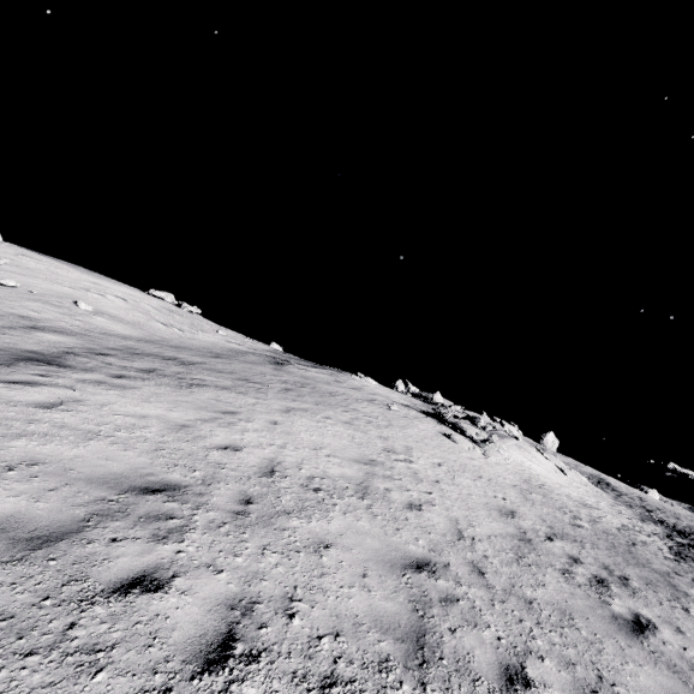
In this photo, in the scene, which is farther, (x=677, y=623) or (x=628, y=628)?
(x=677, y=623)

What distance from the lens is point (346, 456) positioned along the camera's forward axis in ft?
32.6

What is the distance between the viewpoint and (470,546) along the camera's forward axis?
297 inches

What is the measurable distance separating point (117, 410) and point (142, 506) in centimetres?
342

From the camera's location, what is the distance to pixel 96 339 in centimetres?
1317

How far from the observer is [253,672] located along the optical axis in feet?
10.9

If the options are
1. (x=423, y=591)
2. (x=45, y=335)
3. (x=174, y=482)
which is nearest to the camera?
(x=423, y=591)

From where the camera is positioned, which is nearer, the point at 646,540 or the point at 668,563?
the point at 668,563

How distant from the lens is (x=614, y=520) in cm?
1502

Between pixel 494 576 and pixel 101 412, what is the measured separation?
306 inches

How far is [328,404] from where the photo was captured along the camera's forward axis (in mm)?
14170

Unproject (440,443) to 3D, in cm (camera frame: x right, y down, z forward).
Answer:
(354, 369, 1459)

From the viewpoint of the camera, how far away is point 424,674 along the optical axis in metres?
3.96

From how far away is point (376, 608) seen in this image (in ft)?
15.5

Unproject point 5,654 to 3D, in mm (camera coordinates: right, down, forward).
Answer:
(-2429, 2198, 2836)

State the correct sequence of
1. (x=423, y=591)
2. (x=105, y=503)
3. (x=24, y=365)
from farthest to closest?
(x=24, y=365) → (x=423, y=591) → (x=105, y=503)

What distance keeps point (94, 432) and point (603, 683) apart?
816 cm

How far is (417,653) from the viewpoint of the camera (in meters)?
4.21

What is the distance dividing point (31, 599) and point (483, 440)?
1613 centimetres

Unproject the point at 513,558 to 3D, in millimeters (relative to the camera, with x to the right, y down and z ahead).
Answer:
(3327, 4246, 7708)

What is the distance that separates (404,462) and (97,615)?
8798mm

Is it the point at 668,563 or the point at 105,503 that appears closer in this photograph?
the point at 105,503

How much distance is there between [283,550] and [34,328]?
37.6 ft
